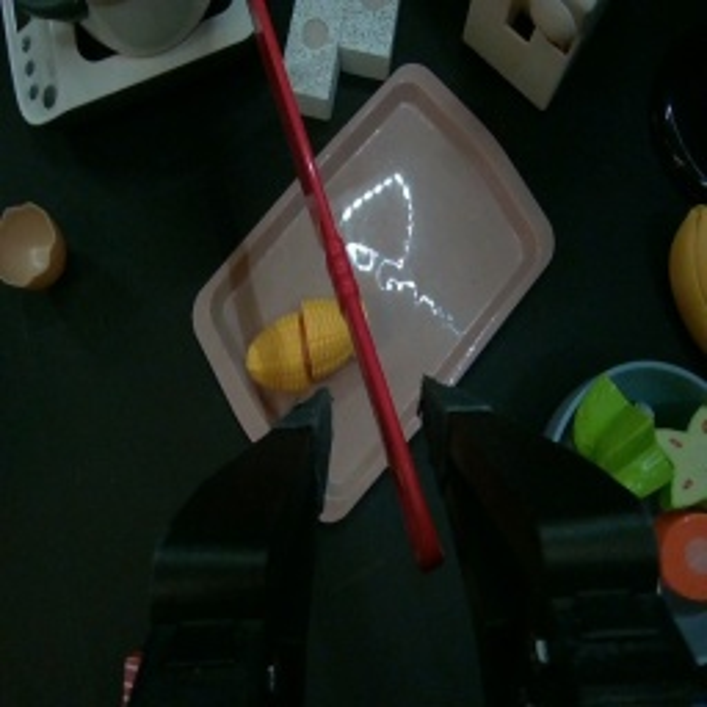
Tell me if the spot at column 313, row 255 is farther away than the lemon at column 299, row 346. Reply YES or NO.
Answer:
YES
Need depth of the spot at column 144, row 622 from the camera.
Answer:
0.288 meters
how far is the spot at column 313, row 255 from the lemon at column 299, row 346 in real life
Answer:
0.066 meters
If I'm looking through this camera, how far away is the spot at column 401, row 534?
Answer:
0.293 meters
